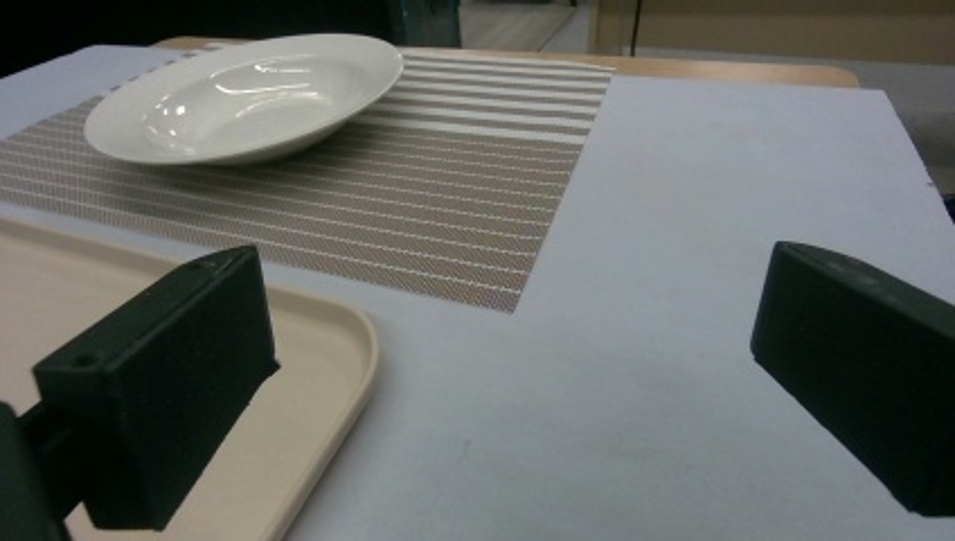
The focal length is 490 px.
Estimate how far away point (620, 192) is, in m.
0.272
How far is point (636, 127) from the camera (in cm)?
32.7
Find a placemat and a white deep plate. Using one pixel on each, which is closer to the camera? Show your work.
Placemat: pixel (408, 208), depth: about 27.6 cm
White deep plate: pixel (246, 102), depth: about 39.0 cm
Depths: 27.6 < 39.0
Closer to the camera: placemat
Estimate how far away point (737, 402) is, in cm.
17.0
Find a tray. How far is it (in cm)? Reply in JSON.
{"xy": [70, 276], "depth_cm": 25.0}
